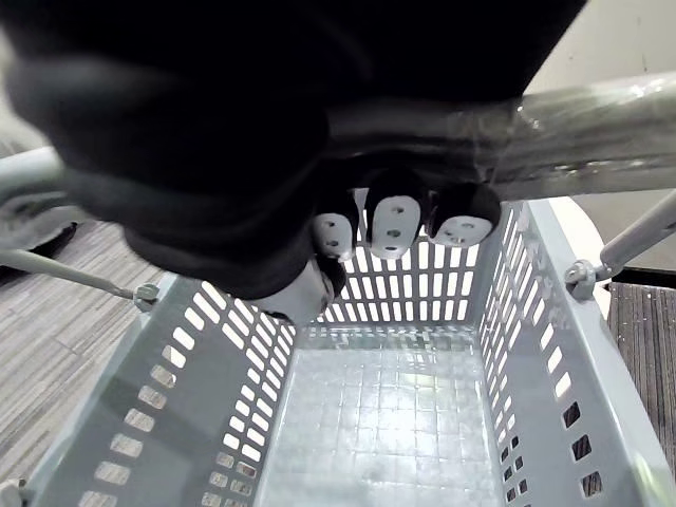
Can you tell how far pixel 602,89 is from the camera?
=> 6.3 cm
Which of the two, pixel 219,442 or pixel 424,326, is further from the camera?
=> pixel 424,326
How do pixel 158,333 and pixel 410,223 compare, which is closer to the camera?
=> pixel 410,223
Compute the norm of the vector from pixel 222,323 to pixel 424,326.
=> 22.1 cm
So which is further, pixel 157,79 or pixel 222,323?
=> pixel 222,323
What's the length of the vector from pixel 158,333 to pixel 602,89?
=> 23.2 cm
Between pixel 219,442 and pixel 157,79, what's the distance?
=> 27.3 cm
